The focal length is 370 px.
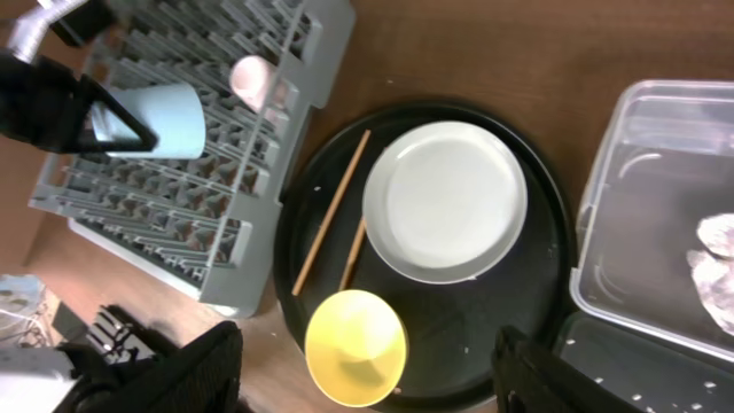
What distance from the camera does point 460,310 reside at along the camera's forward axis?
0.409 metres

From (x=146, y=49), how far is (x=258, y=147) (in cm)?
46.0

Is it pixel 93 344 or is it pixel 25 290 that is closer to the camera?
pixel 93 344

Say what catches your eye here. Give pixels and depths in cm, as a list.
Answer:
- pink cup (249, 78): 48.5 cm

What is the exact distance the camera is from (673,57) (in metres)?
0.374

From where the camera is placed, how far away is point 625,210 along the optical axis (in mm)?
360

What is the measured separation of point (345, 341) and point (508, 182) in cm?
26.3

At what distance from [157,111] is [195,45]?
0.415 m

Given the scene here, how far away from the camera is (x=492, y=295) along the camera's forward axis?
0.398 metres

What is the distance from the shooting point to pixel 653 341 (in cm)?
33.1

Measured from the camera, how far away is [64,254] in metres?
0.770

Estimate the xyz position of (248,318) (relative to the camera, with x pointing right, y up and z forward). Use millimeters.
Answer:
(-165, -162, 532)

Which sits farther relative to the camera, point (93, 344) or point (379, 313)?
point (93, 344)

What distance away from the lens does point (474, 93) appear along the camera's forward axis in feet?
1.507

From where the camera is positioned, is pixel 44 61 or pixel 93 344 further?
pixel 93 344

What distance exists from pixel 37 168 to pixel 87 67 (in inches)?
10.15

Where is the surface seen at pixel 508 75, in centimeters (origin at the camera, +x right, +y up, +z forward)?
(17.4, 15.7, 44.6)

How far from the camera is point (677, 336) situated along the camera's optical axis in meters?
0.249
